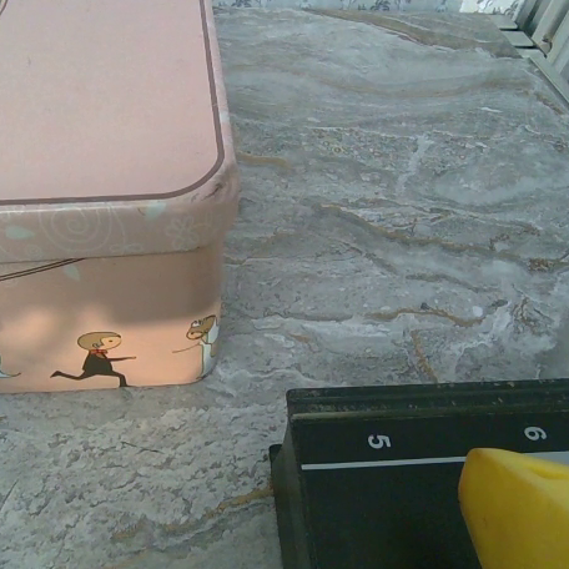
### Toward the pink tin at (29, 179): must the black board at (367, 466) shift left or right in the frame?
left

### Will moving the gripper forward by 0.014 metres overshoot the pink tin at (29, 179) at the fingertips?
Nope

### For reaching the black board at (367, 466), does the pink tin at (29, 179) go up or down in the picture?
down

